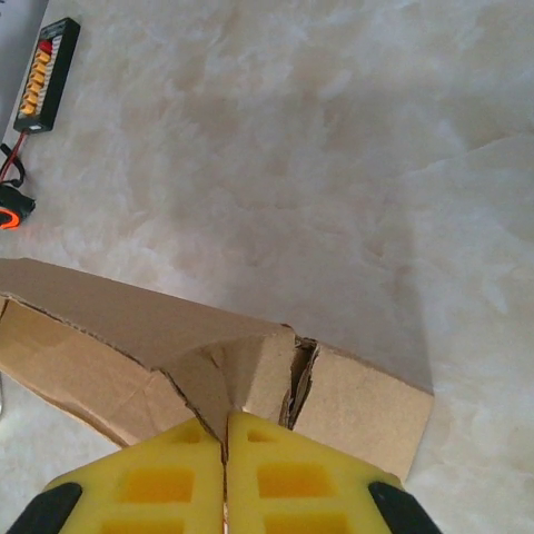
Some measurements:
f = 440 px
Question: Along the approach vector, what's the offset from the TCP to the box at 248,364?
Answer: Around 1.7 cm to go.

